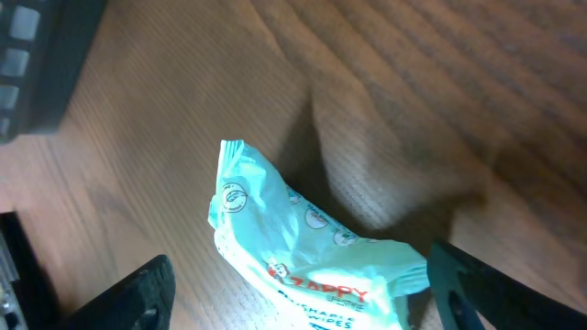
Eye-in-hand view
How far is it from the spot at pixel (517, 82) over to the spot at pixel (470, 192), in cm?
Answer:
4.7cm.
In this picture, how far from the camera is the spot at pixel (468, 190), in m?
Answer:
0.127m.
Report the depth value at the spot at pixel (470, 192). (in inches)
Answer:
5.0in.
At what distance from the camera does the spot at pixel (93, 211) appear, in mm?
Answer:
289mm.
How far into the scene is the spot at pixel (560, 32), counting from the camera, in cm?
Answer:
10.9cm.
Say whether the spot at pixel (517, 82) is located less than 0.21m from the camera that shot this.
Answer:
Yes.
